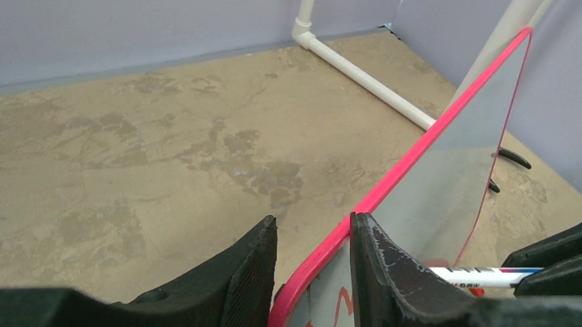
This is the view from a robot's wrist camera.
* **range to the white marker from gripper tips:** 3 inches.
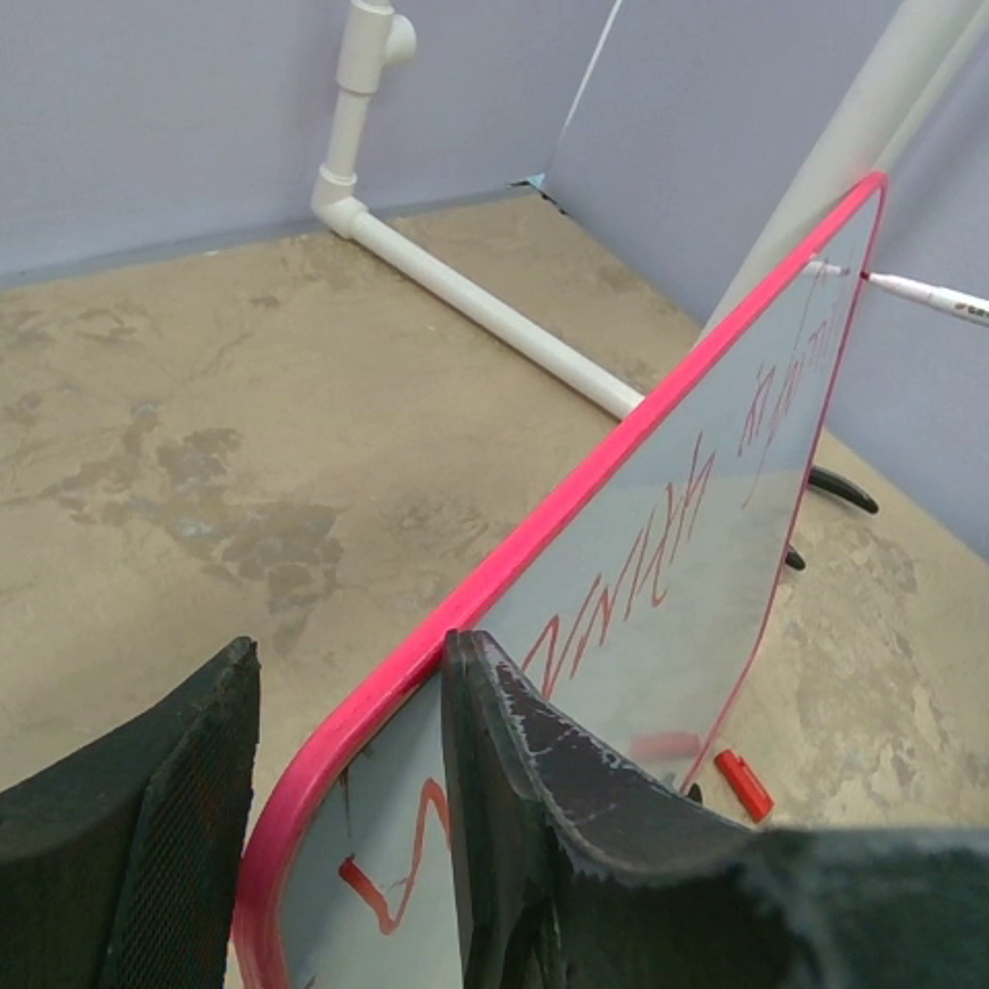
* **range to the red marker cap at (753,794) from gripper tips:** 17 inches.
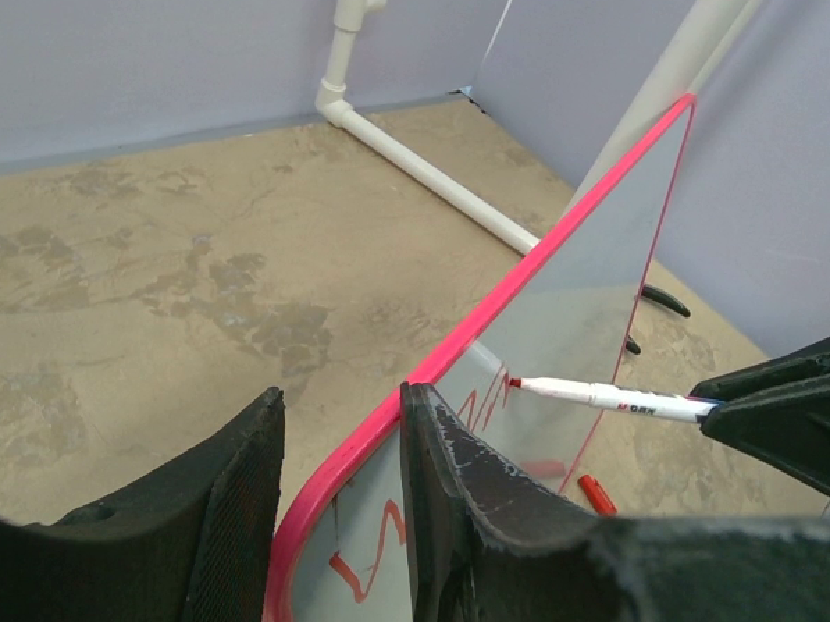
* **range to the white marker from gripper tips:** 6 inches.
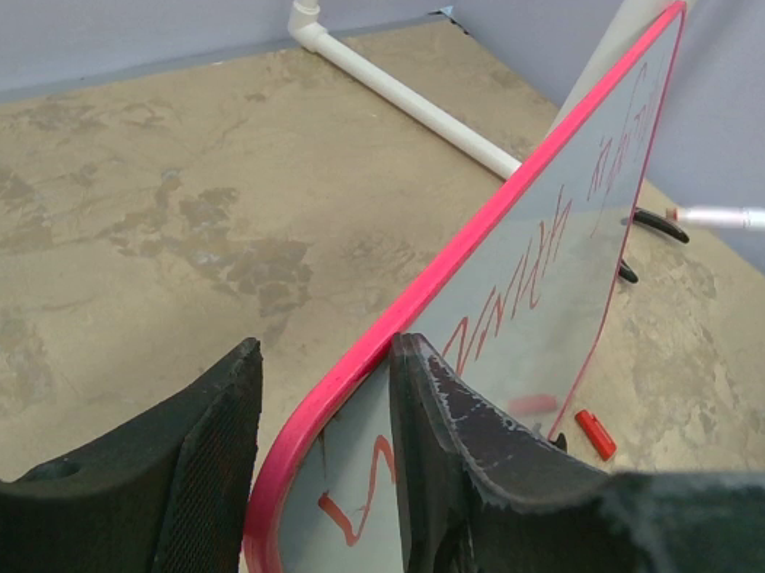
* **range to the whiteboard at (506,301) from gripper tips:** 4 inches.
